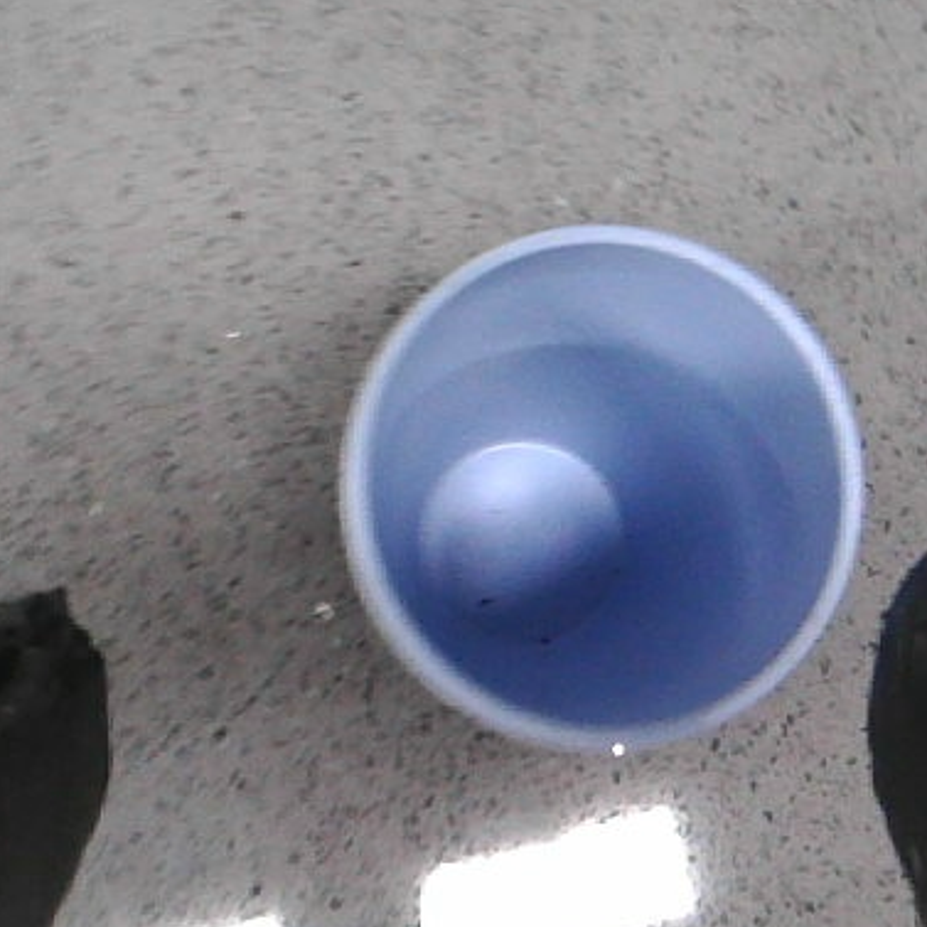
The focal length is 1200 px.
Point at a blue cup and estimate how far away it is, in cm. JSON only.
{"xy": [601, 456], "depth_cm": 27.9}
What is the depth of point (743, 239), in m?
0.31
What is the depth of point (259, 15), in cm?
30.6
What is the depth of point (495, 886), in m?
0.27
